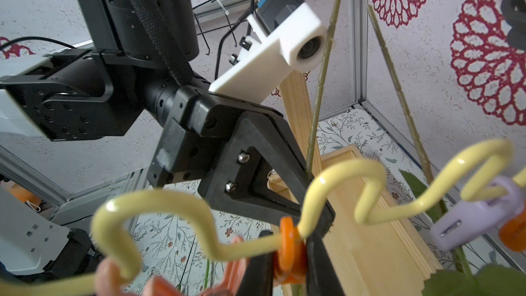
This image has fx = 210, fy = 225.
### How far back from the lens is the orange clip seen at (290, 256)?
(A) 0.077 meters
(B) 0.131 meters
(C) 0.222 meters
A

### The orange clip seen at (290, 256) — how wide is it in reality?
0.011 meters

